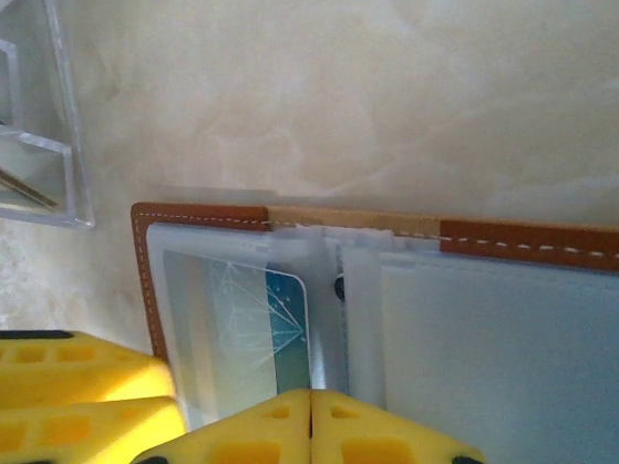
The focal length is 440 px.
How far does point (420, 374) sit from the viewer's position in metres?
0.077

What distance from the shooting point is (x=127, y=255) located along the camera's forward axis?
160 millimetres

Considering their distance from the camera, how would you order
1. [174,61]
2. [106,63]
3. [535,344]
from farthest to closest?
[106,63] → [174,61] → [535,344]

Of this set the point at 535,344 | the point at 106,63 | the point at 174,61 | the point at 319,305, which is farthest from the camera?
the point at 106,63

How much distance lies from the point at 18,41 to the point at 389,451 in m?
0.187

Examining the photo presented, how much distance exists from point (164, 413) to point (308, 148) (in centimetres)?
7.7

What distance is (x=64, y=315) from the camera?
0.222m

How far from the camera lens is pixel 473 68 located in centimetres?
6.9

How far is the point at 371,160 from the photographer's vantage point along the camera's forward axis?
0.084 metres

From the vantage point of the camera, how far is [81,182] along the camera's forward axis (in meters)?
0.170

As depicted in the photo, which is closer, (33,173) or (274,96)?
(274,96)

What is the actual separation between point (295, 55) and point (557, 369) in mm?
75

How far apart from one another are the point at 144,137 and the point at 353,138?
3.11 inches

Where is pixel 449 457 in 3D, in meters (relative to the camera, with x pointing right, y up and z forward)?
(0.020, -0.033, 0.062)

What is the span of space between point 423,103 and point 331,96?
0.79 inches

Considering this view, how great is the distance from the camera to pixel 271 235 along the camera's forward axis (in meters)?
0.096

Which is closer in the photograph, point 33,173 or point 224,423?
point 224,423

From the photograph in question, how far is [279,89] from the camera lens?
0.315ft

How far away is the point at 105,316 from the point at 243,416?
0.441 feet

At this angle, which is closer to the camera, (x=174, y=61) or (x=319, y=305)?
(x=319, y=305)

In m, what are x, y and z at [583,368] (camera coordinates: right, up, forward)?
(0.039, -0.019, 0.061)

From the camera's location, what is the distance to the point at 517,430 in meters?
0.068

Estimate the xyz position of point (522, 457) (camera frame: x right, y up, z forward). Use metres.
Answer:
(0.034, -0.036, 0.068)
